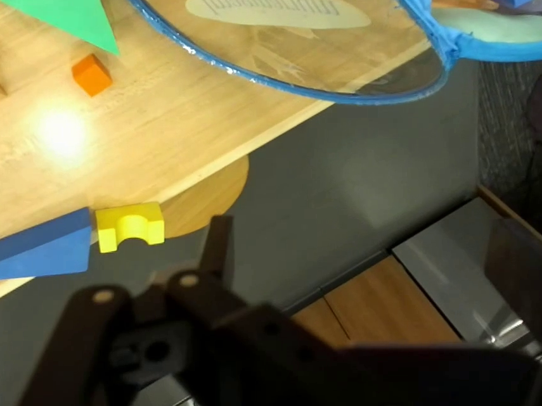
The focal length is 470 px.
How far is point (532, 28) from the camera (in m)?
0.318
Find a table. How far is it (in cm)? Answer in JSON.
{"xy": [9, 171], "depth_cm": 48.3}
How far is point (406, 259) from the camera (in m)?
3.050
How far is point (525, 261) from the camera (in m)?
0.137
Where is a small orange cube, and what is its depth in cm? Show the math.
Location: (91, 75)
Endpoints: (79, 85), (103, 66)
Apparent size = sqrt((103 - 79)**2 + (85 - 66)**2) = 31 px
Actual size ~ 3.0 cm
Distance from the camera = focal length * actual size / apparent size = 470 * 3.0 / 31 = 45.5 cm
